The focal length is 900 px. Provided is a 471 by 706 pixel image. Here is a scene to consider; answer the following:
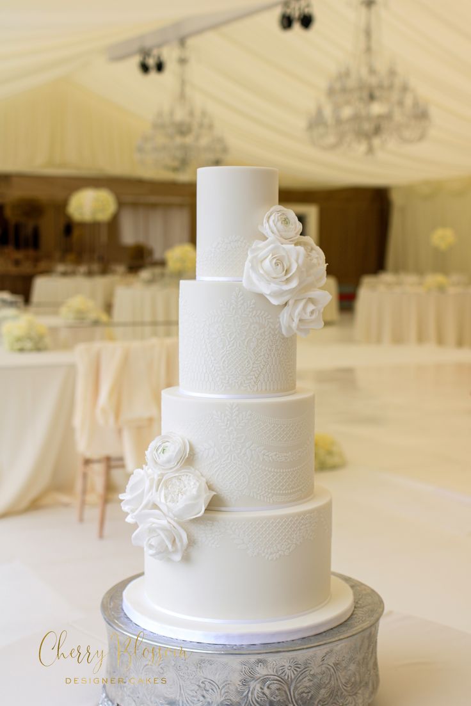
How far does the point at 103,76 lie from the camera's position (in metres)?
13.6

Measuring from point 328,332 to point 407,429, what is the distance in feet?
24.3

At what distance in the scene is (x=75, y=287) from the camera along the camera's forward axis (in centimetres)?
1434

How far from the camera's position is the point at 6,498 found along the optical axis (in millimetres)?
4590

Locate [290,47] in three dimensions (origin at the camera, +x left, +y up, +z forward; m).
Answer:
(-0.58, 3.19, 9.41)

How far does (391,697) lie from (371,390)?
6.10m

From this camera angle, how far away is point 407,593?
136 inches

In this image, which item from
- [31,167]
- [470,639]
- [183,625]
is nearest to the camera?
[183,625]

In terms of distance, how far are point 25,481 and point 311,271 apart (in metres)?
2.80

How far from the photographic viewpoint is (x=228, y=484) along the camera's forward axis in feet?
7.47

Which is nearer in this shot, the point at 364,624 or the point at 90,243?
the point at 364,624

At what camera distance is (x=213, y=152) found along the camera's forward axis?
10906mm

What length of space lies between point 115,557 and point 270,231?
2061 millimetres

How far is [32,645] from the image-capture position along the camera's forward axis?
2.90 m

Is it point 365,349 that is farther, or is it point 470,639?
point 365,349

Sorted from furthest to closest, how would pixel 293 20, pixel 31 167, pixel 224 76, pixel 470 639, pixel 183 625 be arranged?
1. pixel 31 167
2. pixel 224 76
3. pixel 293 20
4. pixel 470 639
5. pixel 183 625

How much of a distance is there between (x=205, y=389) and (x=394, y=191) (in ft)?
58.5

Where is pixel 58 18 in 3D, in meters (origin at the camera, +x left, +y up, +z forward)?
(1.14, 2.15, 5.80)

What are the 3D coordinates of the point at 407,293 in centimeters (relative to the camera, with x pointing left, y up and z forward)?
(-229, 79, 1203)

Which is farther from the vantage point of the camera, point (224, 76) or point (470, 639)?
point (224, 76)

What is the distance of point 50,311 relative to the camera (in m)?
8.70

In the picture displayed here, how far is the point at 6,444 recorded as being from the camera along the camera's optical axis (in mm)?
4715

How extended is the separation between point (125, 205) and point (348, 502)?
14.0m
